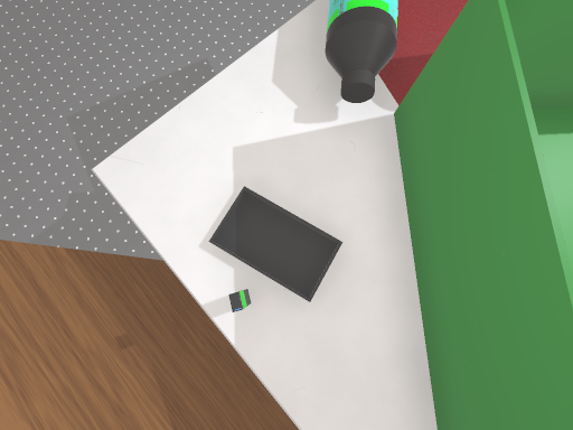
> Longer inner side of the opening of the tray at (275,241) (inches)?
4
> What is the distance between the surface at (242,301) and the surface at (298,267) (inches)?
3
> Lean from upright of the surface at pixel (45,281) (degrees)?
0
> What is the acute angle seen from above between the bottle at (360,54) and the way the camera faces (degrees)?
6
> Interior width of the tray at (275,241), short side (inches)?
2
